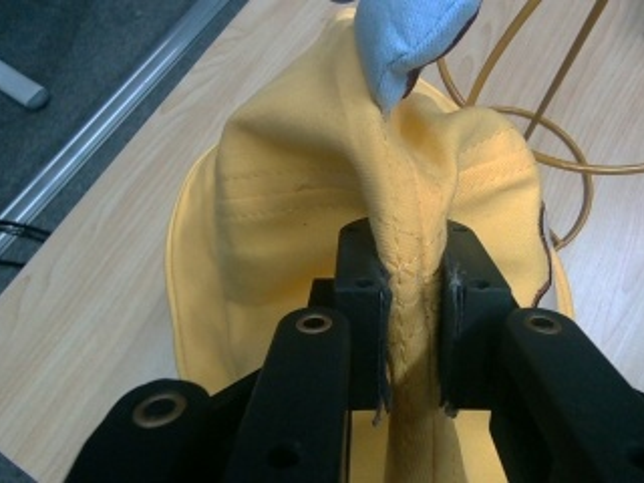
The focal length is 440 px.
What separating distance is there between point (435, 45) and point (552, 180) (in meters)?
0.357

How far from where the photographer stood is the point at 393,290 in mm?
87

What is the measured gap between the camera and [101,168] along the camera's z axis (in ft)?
3.982

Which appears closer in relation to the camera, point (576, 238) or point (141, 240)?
point (576, 238)

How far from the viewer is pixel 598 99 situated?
0.406m

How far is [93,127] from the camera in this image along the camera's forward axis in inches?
49.59

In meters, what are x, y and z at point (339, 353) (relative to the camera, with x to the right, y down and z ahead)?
(0.003, 0.017, 0.067)

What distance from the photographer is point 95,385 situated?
385mm

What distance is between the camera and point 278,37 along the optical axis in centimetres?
48.2

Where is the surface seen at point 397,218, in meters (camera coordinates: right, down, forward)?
(0.016, -0.005, 0.089)

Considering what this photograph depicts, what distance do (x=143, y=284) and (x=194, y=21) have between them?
3.880 feet

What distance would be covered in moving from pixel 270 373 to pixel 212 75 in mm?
470

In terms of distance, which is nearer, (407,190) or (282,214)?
(407,190)

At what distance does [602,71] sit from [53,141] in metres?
1.324

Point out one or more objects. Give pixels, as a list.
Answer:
- yellow cloth [339,172]

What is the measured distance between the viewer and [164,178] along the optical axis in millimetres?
442

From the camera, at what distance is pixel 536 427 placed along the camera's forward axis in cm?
6.0

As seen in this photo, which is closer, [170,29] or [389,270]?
[389,270]
